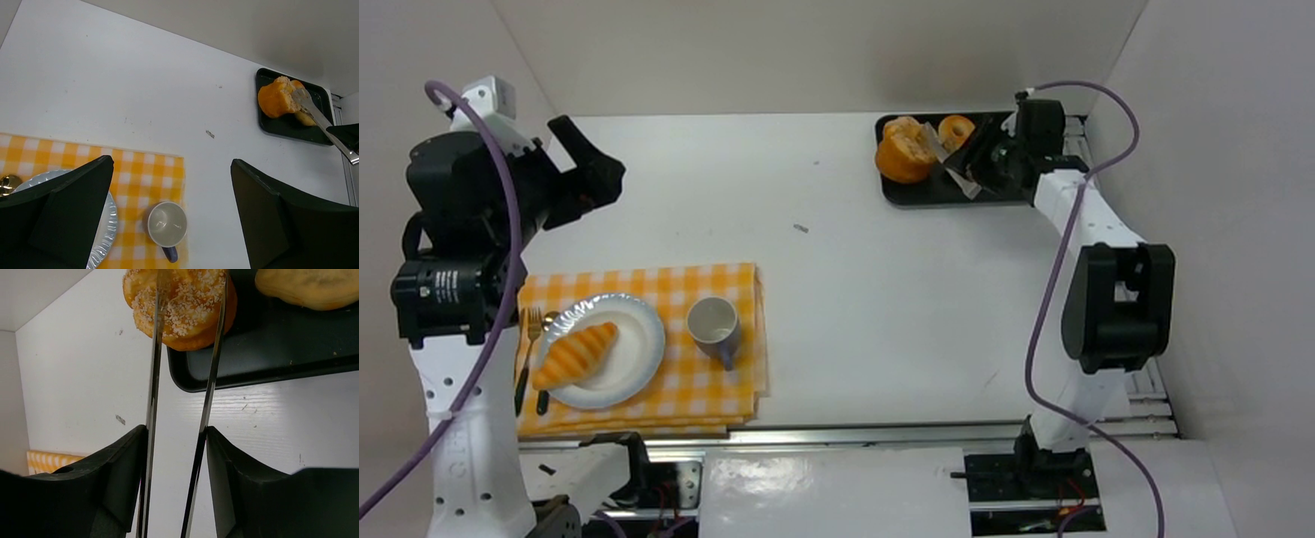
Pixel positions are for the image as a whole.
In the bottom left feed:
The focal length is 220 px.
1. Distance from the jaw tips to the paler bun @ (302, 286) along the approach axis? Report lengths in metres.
0.121 metres from the fingertips.
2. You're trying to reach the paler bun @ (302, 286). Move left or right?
Should be right.
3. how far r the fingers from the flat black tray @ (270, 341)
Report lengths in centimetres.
That's about 16.6 centimetres.
